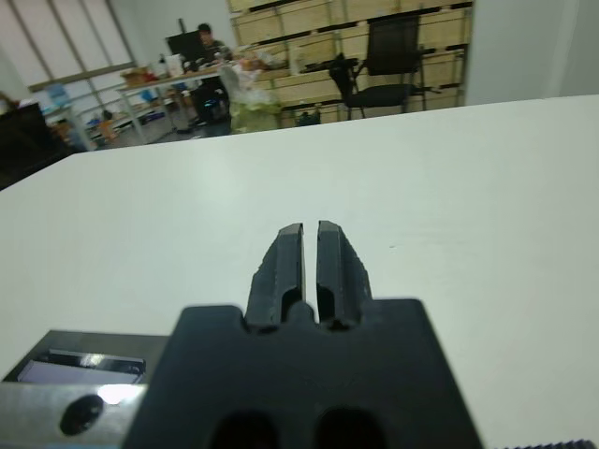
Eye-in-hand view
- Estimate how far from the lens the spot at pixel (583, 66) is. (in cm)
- about 158.6 cm
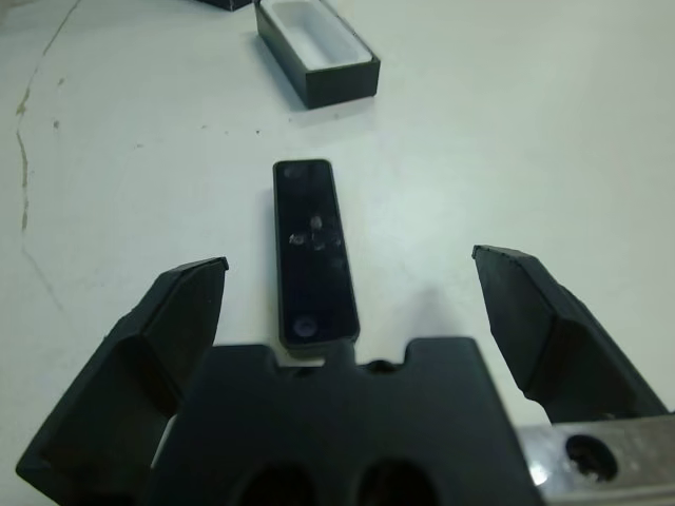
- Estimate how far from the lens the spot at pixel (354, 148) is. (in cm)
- about 18.2 cm
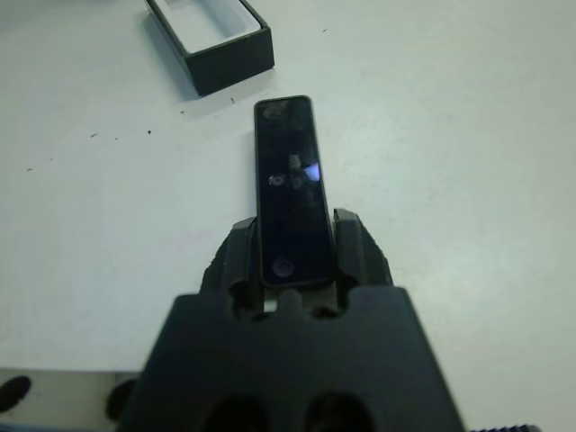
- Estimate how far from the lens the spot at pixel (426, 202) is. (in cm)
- about 12.7 cm
